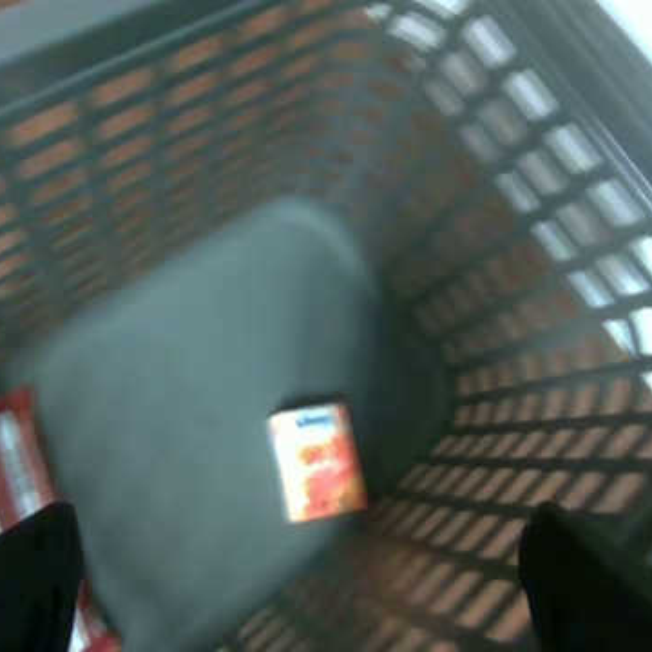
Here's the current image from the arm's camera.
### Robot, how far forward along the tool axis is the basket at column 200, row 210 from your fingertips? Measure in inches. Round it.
12in

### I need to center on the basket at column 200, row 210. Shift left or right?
left

